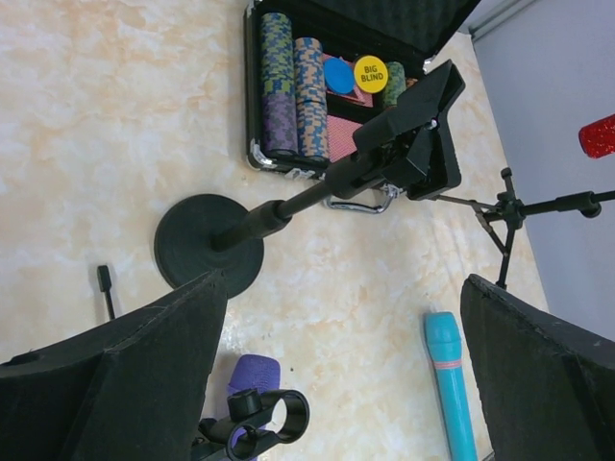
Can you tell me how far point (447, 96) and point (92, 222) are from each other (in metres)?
0.322

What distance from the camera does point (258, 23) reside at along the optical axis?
0.486 m

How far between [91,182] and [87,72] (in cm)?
11.0

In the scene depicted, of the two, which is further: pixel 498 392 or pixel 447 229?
pixel 447 229

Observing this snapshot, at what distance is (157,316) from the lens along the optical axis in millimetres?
104

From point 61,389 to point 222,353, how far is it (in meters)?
0.366

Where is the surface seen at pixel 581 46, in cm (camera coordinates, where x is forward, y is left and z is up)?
(69.7, -48.9, 32.9)

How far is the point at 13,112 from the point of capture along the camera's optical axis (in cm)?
37.0

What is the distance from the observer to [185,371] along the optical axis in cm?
11.5

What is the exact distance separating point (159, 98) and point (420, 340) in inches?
17.20

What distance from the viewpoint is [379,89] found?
1.879 ft

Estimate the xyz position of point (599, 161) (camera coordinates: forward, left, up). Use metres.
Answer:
(0.701, -0.524, 0.124)

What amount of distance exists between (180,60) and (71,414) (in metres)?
0.459

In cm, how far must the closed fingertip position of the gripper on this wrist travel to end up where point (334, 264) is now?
36.4

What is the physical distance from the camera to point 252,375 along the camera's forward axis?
37.2cm

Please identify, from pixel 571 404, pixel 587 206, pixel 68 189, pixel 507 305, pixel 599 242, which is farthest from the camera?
pixel 599 242

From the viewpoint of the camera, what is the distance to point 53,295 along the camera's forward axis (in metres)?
0.356

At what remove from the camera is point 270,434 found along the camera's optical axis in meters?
0.226

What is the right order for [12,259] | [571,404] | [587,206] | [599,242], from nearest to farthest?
[571,404], [12,259], [587,206], [599,242]

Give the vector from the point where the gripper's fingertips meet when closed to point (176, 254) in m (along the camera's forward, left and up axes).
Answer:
(0.251, 0.134, -0.004)

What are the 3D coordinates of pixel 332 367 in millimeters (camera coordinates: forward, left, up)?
(478, -29, -158)

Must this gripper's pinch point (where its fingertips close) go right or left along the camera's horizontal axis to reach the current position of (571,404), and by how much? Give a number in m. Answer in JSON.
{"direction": "right", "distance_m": 0.037}

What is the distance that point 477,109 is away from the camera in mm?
758

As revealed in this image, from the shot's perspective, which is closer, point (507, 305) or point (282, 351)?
point (507, 305)

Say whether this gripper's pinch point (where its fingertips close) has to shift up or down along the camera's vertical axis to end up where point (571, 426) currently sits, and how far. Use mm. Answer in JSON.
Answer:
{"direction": "down", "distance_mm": 17}

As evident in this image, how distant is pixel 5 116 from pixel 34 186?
64 millimetres
